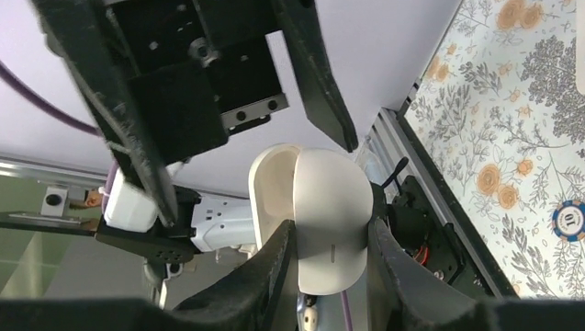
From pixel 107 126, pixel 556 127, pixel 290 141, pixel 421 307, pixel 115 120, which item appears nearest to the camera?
pixel 421 307

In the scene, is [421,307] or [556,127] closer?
[421,307]

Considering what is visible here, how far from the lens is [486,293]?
1.432ft

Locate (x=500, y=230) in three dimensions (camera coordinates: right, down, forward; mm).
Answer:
(242, 75, 435)

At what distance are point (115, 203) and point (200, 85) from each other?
0.289 m

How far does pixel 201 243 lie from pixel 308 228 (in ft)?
1.364

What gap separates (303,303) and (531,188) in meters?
0.680

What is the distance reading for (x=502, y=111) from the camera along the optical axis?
46.9cm

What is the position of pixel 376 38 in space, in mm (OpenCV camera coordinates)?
(153, -231, 716)

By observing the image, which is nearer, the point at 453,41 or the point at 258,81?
the point at 258,81

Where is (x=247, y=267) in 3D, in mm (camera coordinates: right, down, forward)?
(-10, 24, 95)

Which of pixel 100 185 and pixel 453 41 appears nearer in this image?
pixel 453 41

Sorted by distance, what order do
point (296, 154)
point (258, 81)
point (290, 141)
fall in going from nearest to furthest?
point (296, 154) → point (258, 81) → point (290, 141)

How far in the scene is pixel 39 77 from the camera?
71.6cm

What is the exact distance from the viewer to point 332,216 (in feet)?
0.429

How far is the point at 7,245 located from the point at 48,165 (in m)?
2.793

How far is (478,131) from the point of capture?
0.507 metres

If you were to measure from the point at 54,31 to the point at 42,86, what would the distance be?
638 mm

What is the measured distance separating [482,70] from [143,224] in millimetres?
482

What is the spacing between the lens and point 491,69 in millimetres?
504

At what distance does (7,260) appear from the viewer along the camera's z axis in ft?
9.891

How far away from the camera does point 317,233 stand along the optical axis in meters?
0.133

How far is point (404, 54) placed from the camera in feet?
2.420
